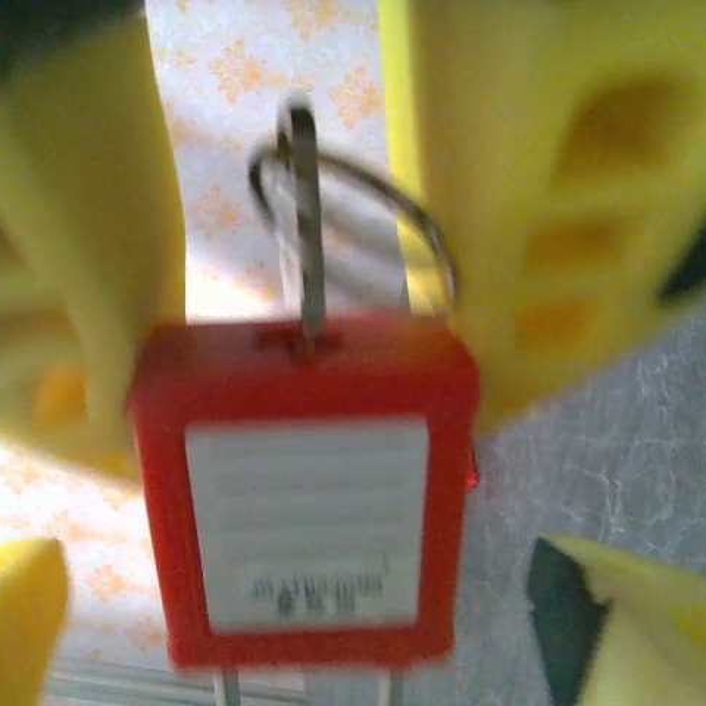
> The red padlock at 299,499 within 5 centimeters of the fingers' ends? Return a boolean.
True
